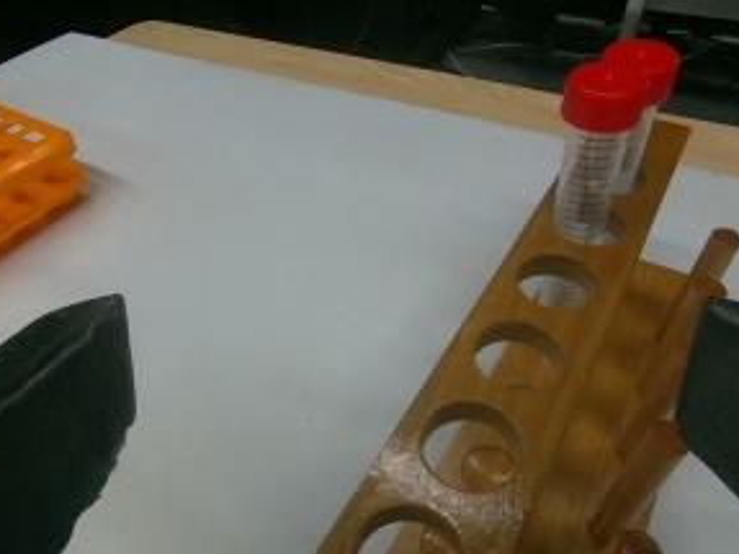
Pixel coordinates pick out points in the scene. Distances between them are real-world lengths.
pixel 652,212–pixel 299,550 distance ... 16.5 centimetres
pixel 593,328 depth (from camera) ... 15.0 centimetres
nearer to lens (pixel 513,184 / pixel 663,32) ... pixel 513,184
greater camera distance (pixel 11,19, pixel 652,212) ... pixel 11,19
